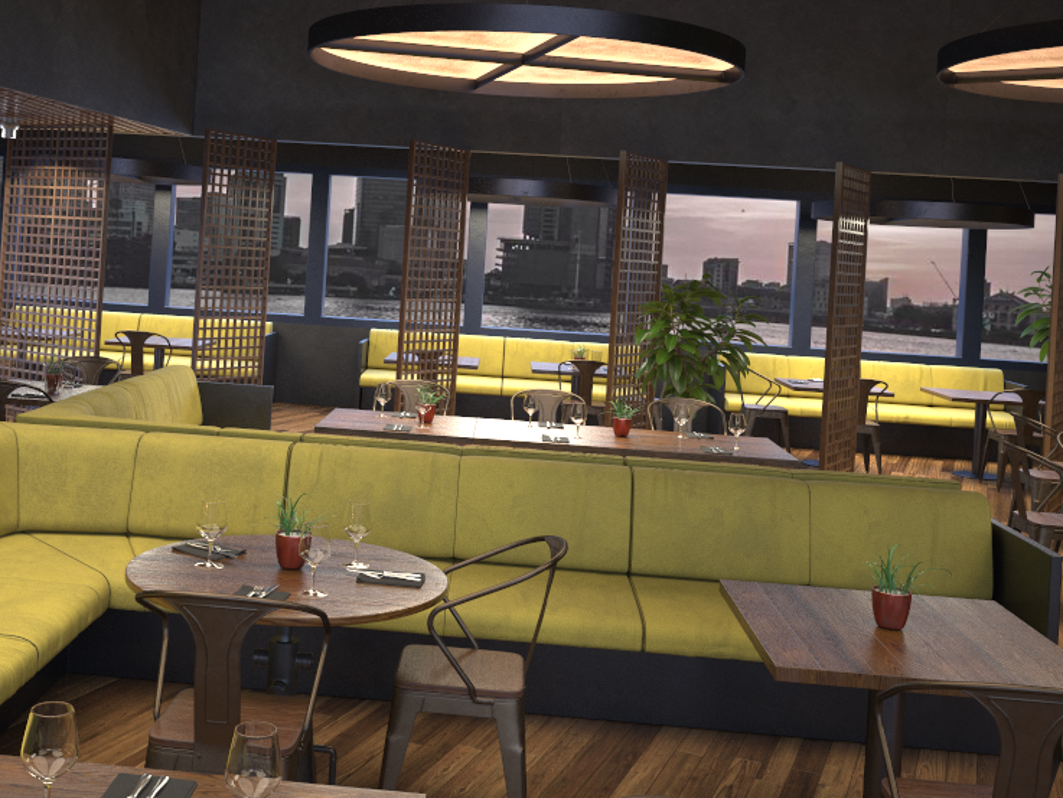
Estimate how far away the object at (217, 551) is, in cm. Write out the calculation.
Endpoints: (174, 544), (240, 557)
Physical span: about 22.1 cm
Span in the image = sqrt((240 - 174)^2 + (557 - 544)^2) = 67 px
Focal length: about 1280 px
Depth = focal length * physical span / span in the image = 1280 * 22.1 / 67 = 422.2 cm
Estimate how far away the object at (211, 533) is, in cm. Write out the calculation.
Endpoints: (212, 500), (209, 568)
Physical span: about 21.8 cm
Span in the image = sqrt((212 - 209)^2 + (568 - 500)^2) = 68 px
Depth = focal length * physical span / span in the image = 1280 * 21.8 / 68 = 410.4 cm
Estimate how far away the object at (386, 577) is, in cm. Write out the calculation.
Endpoints: (355, 576), (424, 581)
Physical span: about 21.7 cm
Span in the image = sqrt((424 - 355)^2 + (581 - 576)^2) = 69 px
Depth = focal length * physical span / span in the image = 1280 * 21.7 / 69 = 402.6 cm
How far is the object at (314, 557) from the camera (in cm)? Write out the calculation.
Endpoints: (315, 520), (315, 597)
Physical span: about 22.7 cm
Span in the image = 597 - 520 = 77 px
Depth = focal length * physical span / span in the image = 1280 * 22.7 / 77 = 377.4 cm
